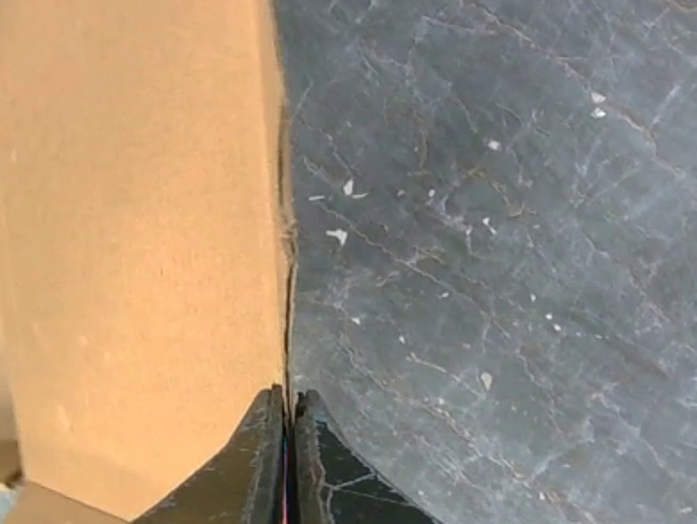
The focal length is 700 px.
**Question:** How far is the spot at pixel column 436, row 67 to the spot at pixel column 411, row 419 in centimeters?
**Answer:** Approx. 18 centimetres

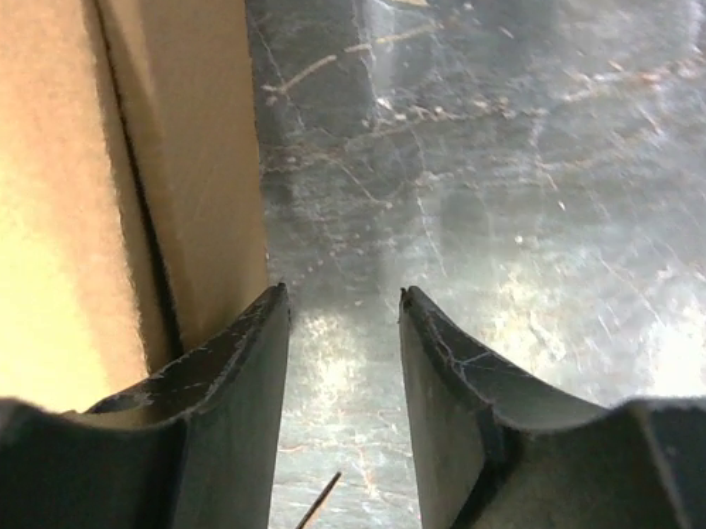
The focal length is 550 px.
**Question:** How far is the spot at pixel column 57, row 263 to the spot at pixel column 453, row 519 in centimeters?
**Answer:** Approx. 8 centimetres

